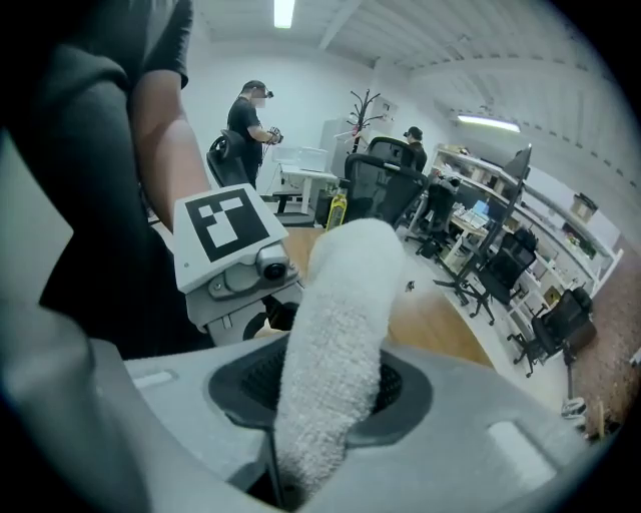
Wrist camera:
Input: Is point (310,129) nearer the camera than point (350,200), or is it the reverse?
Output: I'd say point (350,200).
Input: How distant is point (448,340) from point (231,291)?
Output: I'd say 45.5 centimeters.
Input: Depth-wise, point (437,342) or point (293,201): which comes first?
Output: It looks like point (437,342) is nearer.
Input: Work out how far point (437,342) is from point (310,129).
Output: Best guess: 264.3 centimeters.
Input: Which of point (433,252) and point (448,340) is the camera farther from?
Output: Farther: point (433,252)
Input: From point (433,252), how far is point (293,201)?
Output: Roughly 231.4 centimeters in a straight line.
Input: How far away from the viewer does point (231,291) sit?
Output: Depth: 9.4 centimeters.
